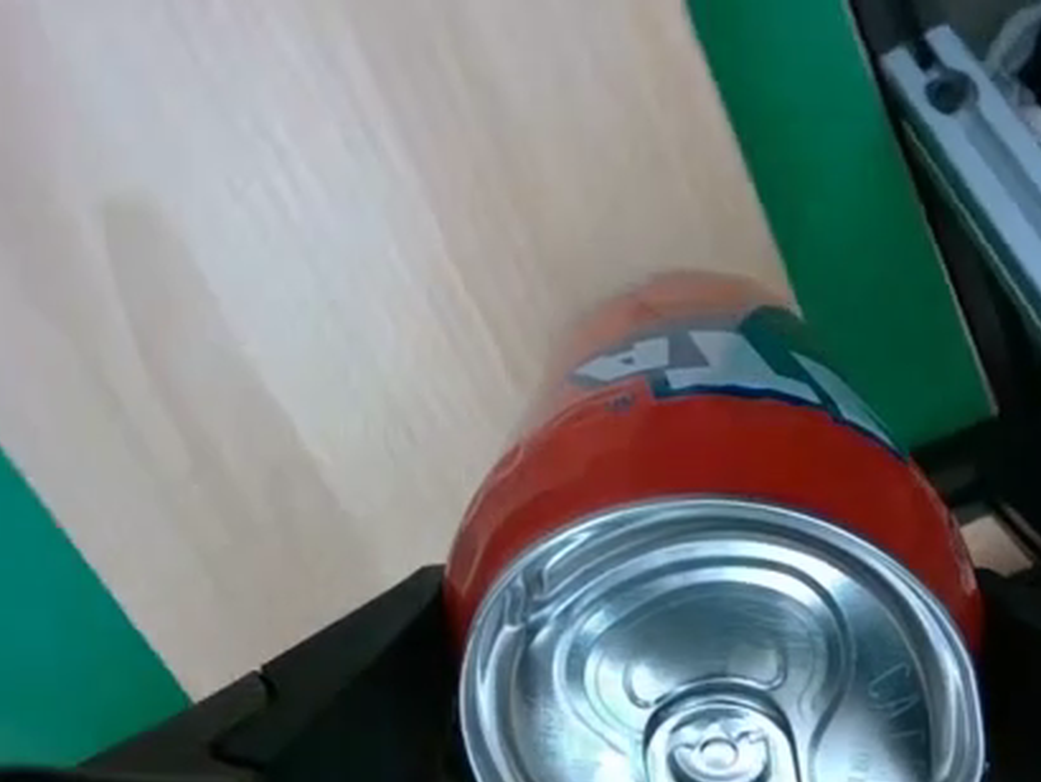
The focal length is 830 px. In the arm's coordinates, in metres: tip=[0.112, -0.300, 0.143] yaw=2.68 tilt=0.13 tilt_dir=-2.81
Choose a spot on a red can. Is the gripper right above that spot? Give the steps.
Red can: pixel (686, 483)
Spot straight below the gripper: (708, 609)
Error right in the image ≈ -0.008 m
Error up in the image ≈ 0.024 m
Image right, in the arm's axes = (cos(yaw), sin(yaw)) = (cos(2.68), sin(2.68)) = (-0.895, 0.445)
Image up, in the arm's axes = (-sin(yaw), cos(yaw)) = (-0.445, -0.895)
Move = error right · image right + error up · image up = -0.008 · (-0.895, 0.445) + 0.024 · (-0.445, -0.895) = (-0.004, -0.025) m
Goal = tip + move = (0.112, -0.300) + (-0.004, -0.025) = (0.108, -0.325) m
Length of the move = √((-0.004)² + (-0.025)²) = 0.025 m
Lined up (within 0.02 m)? 0.025 ≥ 0.02, so no
